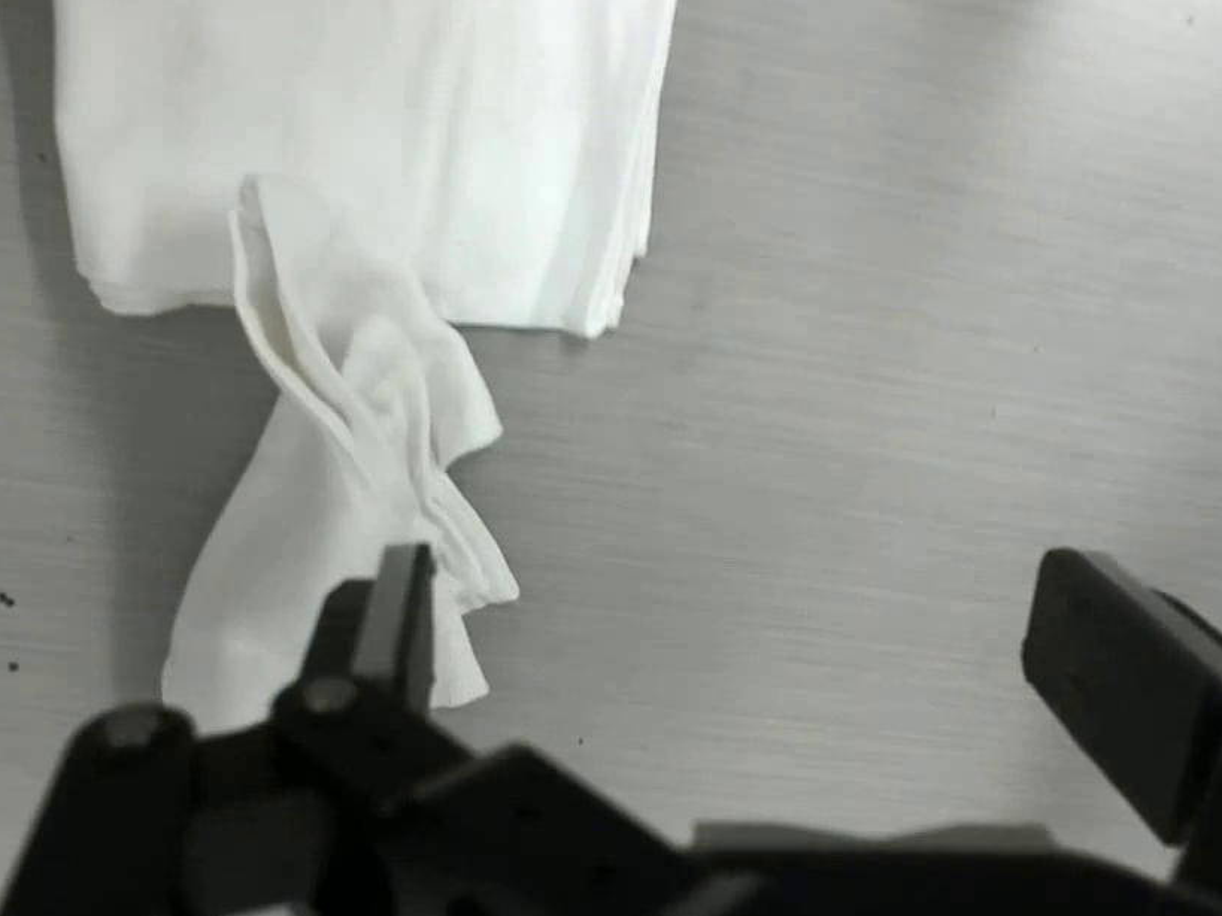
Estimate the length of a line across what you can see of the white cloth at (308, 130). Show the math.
Physical size ≈ 19.0 cm
Endpoints: (57, 130), (654, 130)
Size in pixels = 654 - 57 = 597 px
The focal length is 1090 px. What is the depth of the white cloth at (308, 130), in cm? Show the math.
Distance from the camera = focal length * physical size / size in pixels = 1090 * 19.0 / 597 = 34.7 cm
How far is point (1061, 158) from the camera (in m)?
0.40
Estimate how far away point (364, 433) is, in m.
0.39
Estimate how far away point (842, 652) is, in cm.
46.4
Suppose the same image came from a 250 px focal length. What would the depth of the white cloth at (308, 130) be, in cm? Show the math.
Distance from the camera = focal length * physical size / size in pixels = 250 * 19.0 / 597 = 8.0 cm
